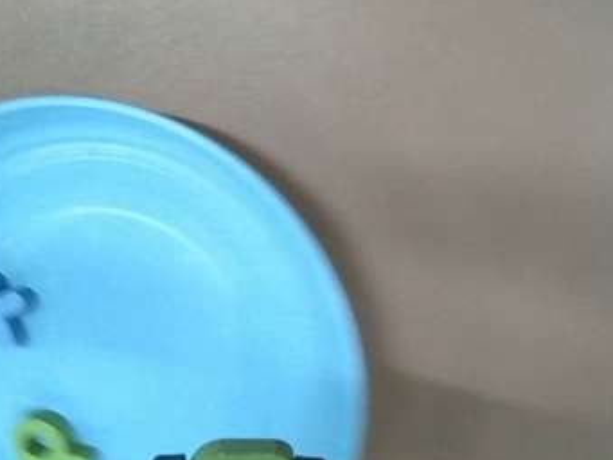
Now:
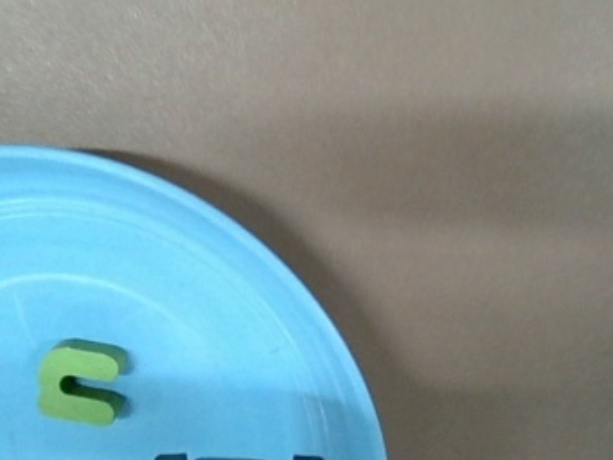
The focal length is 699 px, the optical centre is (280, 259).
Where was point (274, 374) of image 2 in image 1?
[287, 332]
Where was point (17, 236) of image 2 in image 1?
[106, 174]
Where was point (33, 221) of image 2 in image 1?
[121, 166]
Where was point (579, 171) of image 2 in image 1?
[573, 225]
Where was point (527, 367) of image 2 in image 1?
[494, 374]
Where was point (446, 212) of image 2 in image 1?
[456, 234]
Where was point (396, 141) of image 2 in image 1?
[429, 166]
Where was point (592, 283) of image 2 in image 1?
[562, 318]
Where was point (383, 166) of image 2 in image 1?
[414, 185]
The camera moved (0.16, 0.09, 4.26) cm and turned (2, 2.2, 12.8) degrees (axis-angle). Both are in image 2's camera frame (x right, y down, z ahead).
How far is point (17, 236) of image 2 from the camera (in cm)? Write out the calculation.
Match in image 1: (106, 174)
Lens distortion: small
With the camera's turn undone = (106, 174) rotated by (-2, -2.2, -12.8) degrees = (66, 242)
Disparity in x = 66 - 17 = 49 px
Pixels from centre = 66 - 280 = -214 px
Depth = (focal length * move right - pixels from centre * move ahead) / disparity = (699 * 0.16 - (-214) * 4.26) / 49 = (111.84 - (-911.64)) / 49 = 1023.48 / 49 = 20.9 cm
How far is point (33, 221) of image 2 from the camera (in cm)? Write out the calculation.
Match in image 1: (121, 166)
Lens distortion: small
With the camera's turn undone = (121, 166) rotated by (-2, -2.2, -12.8) degrees = (79, 230)
Disparity in x = 79 - 33 = 46 px
Pixels from centre = 79 - 280 = -201 px
Depth = (focal length * move right - pixels from centre * move ahead) / disparity = (699 * 0.16 - (-201) * 4.26) / 46 = (111.84 - (-856.26)) / 46 = 968.1 / 46 = 21.0 cm
